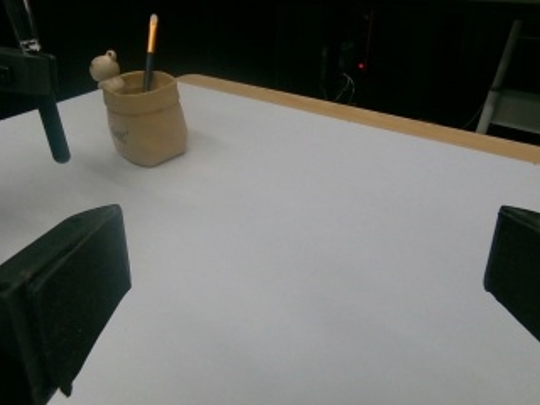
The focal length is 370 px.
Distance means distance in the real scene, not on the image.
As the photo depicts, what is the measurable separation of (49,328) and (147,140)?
0.317 metres

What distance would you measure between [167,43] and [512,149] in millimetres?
1133

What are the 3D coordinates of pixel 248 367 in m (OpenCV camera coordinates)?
(-0.011, 0.086, 0.190)

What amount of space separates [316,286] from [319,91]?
1.594m

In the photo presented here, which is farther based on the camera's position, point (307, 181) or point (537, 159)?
point (537, 159)

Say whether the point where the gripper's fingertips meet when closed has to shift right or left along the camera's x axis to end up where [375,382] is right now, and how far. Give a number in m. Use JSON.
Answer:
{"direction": "right", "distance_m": 0.043}

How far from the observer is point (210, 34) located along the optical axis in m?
1.314

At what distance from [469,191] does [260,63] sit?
4.277 feet

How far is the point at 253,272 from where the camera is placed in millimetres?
246

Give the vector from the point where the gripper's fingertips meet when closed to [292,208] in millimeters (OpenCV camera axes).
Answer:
(9, -4, 193)

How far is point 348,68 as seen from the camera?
1.927 meters

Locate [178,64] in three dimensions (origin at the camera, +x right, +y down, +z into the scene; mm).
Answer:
(-323, -484, 1287)

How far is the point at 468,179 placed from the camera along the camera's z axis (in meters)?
0.332

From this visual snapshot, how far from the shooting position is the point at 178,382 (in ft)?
0.608

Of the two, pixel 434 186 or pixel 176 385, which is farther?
pixel 434 186

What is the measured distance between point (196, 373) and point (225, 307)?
4.3cm

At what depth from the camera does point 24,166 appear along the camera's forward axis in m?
0.384

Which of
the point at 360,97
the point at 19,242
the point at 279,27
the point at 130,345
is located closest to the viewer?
the point at 130,345

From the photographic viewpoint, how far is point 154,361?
0.195 metres

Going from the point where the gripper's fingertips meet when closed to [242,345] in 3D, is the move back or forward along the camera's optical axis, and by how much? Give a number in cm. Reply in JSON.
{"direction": "forward", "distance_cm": 8.9}

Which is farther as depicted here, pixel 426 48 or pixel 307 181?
pixel 426 48

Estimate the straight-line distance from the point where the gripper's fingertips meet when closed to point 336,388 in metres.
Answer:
0.110

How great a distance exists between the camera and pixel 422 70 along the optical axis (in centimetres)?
153.1

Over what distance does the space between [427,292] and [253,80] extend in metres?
1.394

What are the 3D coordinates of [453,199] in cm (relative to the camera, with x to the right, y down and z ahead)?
(15.5, -0.2, 30.7)

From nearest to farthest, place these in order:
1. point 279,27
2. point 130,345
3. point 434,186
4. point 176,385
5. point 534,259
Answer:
point 534,259 < point 176,385 < point 130,345 < point 434,186 < point 279,27

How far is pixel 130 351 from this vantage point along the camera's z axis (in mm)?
201
